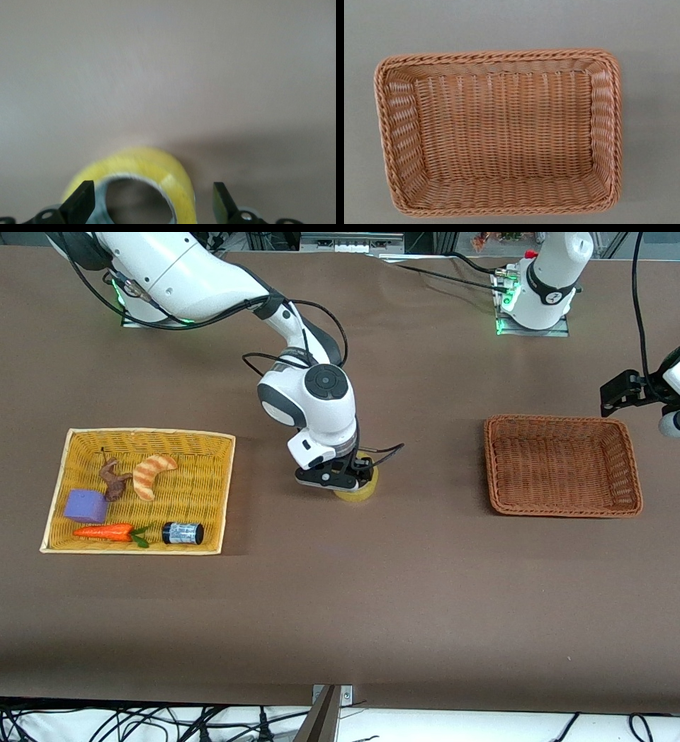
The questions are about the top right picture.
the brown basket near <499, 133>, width approx. 23.4 centimetres
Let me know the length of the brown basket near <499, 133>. approx. 33.7 centimetres
